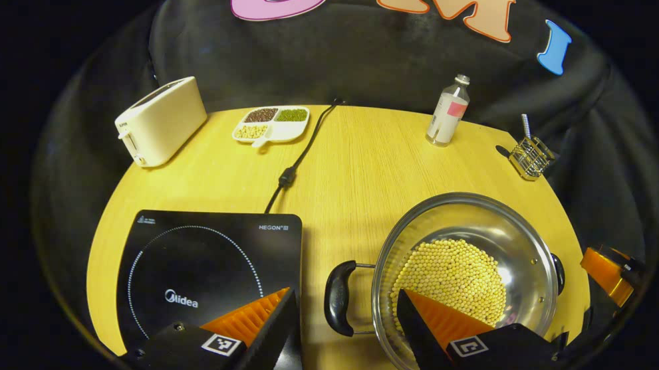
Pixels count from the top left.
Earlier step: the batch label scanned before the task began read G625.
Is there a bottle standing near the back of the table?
Yes, a bottle is standing near the back right of the table.
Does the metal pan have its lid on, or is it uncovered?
The metal pan is uncovered.
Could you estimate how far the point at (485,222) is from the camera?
8.7 in
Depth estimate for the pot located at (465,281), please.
7.7 in
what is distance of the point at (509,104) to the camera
15.2 in
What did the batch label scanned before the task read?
The batch label read G625.
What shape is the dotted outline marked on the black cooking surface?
Circle
